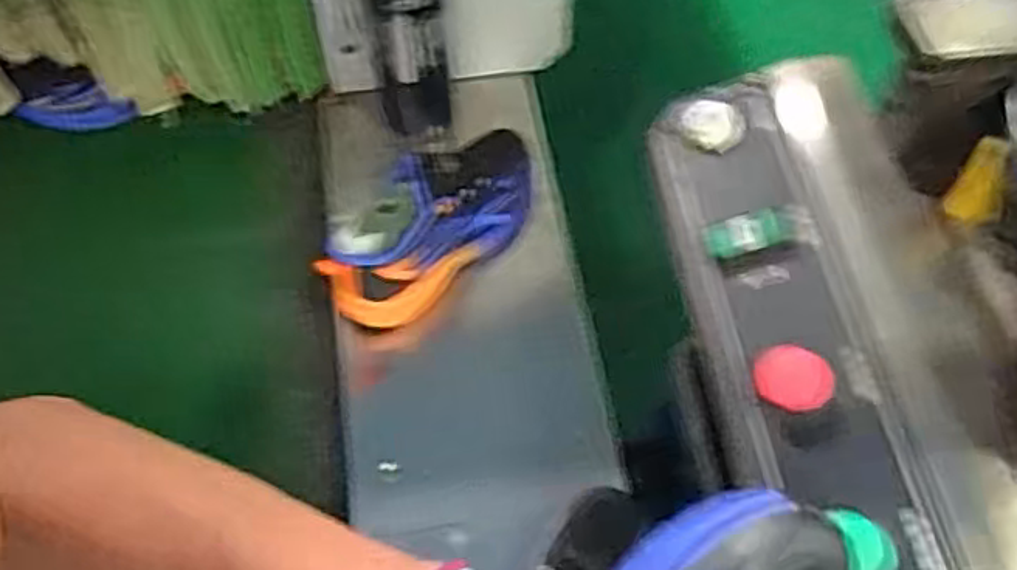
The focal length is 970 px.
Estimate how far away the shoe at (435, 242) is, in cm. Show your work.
Edges: (333, 302), (526, 146)
Physical span across the line of sight ~ 24.1 cm
Span in pixels = sqrt((526 - 333)**2 + (302 - 146)**2) = 248 px
Distance from the camera = focal length * physical span / span in pixels = 970 * 24.1 / 248 = 94.3 cm
